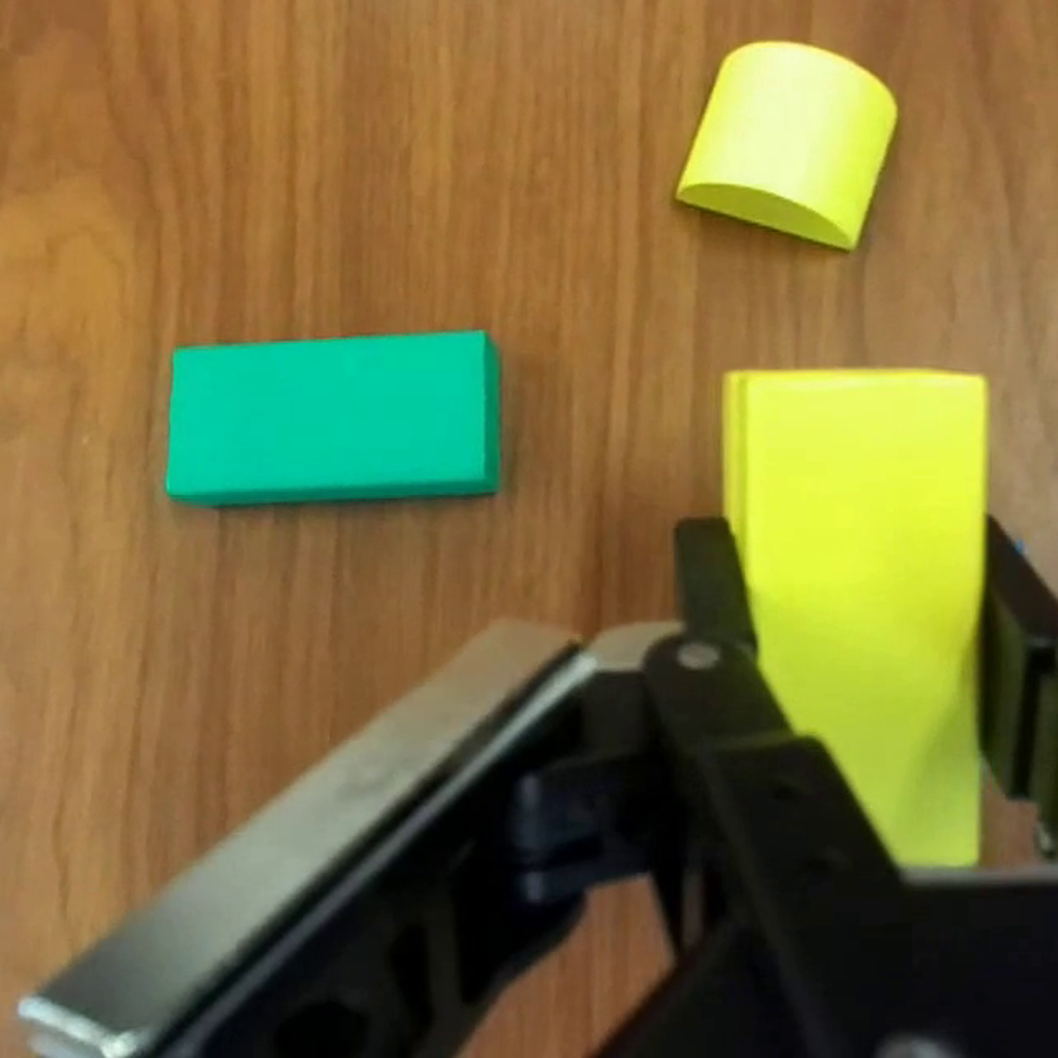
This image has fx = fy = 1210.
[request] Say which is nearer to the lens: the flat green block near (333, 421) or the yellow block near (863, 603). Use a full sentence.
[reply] Of the flat green block near (333, 421) and the yellow block near (863, 603), the lower depth value goes to the yellow block.
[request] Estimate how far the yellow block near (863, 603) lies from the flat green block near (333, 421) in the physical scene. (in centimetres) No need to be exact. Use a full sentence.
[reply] The direct distance between the flat green block near (333, 421) and the yellow block near (863, 603) works out to 11 centimeters.
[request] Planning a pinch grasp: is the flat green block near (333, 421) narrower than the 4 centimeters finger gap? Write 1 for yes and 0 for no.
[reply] 1
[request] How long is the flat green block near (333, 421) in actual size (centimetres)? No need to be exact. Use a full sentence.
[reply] The actual length of the flat green block near (333, 421) is close to 6 centimeters.
